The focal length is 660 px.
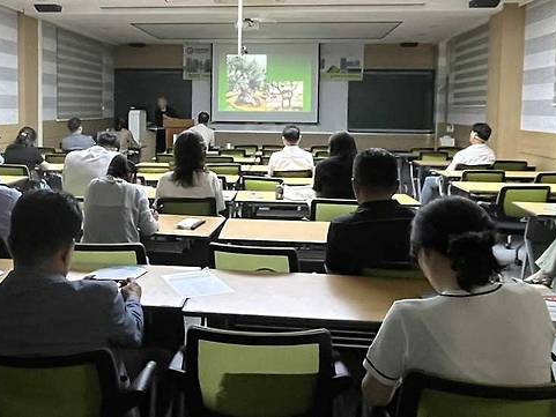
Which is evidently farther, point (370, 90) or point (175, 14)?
point (370, 90)

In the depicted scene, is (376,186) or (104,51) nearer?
(376,186)

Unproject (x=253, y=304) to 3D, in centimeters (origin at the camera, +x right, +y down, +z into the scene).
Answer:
(-9, 35, 238)

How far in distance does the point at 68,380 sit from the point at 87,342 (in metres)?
0.16

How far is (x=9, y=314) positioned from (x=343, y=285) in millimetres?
1279

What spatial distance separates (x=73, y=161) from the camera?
6.24 meters

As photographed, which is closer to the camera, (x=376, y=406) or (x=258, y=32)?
(x=376, y=406)

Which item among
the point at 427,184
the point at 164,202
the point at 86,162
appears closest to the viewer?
the point at 164,202

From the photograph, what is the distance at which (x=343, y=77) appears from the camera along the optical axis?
14117 mm

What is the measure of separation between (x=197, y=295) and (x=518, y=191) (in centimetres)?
402

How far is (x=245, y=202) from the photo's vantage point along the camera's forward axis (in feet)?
17.0

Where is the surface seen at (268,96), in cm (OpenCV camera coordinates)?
(-19, -237, 1389)

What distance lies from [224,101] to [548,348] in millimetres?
12821

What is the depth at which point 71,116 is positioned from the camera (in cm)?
1276

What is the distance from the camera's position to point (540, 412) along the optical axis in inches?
63.8

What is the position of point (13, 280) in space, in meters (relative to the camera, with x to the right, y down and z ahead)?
(-0.79, 0.21, 1.97)

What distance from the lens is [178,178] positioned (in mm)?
4860

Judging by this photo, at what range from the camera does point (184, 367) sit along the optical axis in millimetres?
2047

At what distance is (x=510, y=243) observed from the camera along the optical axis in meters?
7.31

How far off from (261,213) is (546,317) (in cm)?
516

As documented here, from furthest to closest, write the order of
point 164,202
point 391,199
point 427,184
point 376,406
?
point 427,184 → point 164,202 → point 391,199 → point 376,406

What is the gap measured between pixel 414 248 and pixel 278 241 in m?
1.81

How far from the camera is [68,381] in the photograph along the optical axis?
1.84 m
